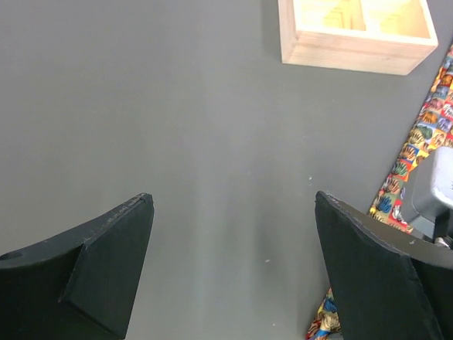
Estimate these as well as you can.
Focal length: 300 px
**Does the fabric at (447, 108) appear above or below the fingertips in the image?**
above

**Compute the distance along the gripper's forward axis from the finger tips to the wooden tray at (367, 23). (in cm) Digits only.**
23.8

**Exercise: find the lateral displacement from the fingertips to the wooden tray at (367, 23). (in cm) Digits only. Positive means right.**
14.2

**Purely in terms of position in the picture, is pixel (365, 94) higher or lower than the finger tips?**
higher

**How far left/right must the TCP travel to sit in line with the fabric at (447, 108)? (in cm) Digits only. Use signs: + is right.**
25.0

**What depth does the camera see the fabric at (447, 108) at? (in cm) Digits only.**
34.9

